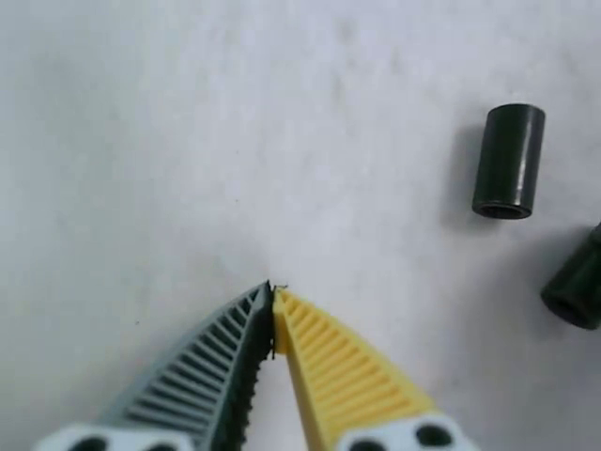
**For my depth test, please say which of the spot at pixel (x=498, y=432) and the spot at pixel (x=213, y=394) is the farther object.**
The spot at pixel (x=498, y=432).

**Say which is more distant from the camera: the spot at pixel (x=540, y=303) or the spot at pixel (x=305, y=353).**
The spot at pixel (x=540, y=303).

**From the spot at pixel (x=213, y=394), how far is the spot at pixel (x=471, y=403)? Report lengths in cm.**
About 9.2 cm.

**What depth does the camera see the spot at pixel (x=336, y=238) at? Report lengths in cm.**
About 14.9 cm.

